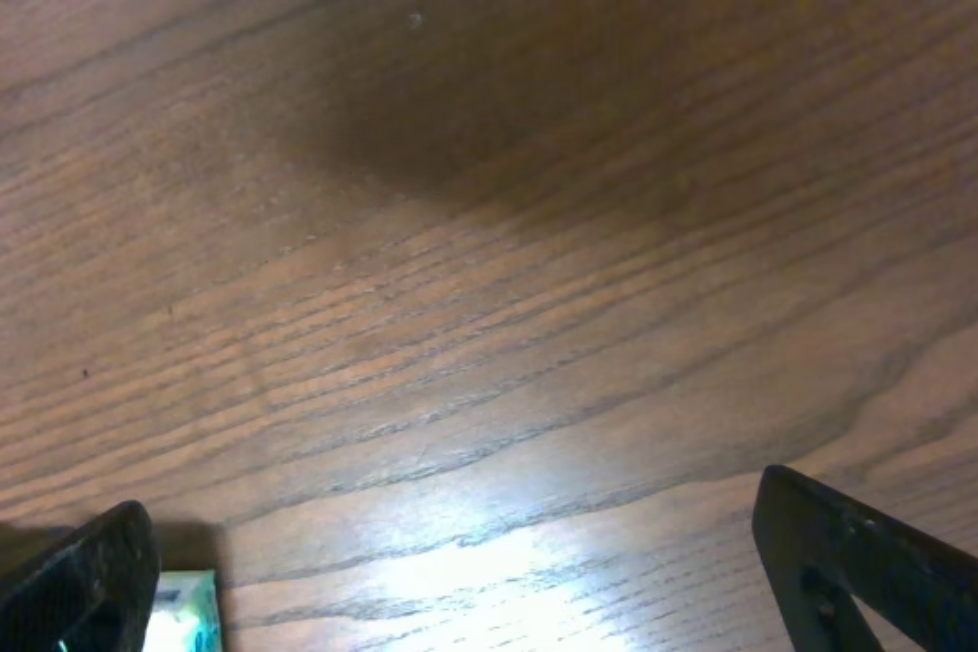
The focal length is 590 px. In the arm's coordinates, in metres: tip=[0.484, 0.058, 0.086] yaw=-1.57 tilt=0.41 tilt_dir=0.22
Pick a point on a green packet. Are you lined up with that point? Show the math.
Green packet: at (185, 618)
Going straight down, the gripper lands at: (465, 424)
Error right in the image ≈ -0.085 m
Error up in the image ≈ -0.058 m
Image right, in the arm's axes = (cos(yaw), sin(yaw)) = (cos(-1.57), sin(-1.57)) = (0.001, -1.000)
Image up, in the arm's axes = (-sin(yaw), cos(yaw)) = (1.000, 0.001)
Move = error right * image right + error up * image up = -0.085 * (0.001, -1.000) + (-0.058) * (1.000, 0.001) = (-0.058, 0.085) m
Target = tip + move = (0.484, 0.058) + (-0.058, 0.085) = (0.426, 0.143) m
Distance to move = sqrt((-0.058)^2 + 0.085^2) = 0.103 m
Lined up (within 0.02 m)? 0.103 >= 0.02, so no
